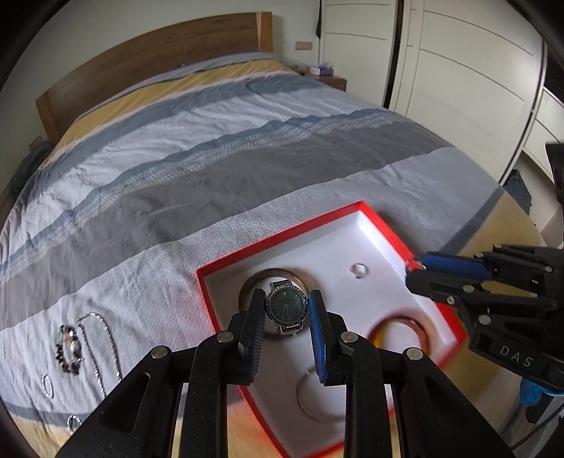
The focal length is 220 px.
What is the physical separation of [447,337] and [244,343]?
0.726ft

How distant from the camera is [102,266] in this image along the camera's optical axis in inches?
8.99

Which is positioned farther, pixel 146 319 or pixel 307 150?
pixel 307 150

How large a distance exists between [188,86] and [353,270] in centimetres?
118.5

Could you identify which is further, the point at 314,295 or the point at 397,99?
the point at 397,99

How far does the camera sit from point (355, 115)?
20.80 inches

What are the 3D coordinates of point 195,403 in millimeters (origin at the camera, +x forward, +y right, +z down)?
(44, -25, 46)

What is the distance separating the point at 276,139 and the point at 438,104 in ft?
3.814

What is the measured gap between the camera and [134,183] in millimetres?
339

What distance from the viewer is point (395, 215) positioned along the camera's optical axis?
28.2 centimetres

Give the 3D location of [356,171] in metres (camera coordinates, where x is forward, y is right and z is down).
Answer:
(0.343, 0.119, -0.116)

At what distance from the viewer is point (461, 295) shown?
91 millimetres

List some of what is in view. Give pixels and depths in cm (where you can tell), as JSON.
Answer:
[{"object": "chain necklace", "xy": [102, 352]}, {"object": "red box", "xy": [233, 259], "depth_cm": 21.4}, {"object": "silver watch", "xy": [286, 308], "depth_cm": 11.3}, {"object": "thin hoop", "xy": [317, 398]}, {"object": "bead bracelet", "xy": [69, 347]}]

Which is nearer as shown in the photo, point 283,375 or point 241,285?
point 283,375

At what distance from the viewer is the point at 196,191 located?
317 mm

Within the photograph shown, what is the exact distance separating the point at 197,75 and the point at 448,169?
4.094 feet

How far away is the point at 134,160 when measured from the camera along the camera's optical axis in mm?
399

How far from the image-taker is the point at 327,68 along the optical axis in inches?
53.51
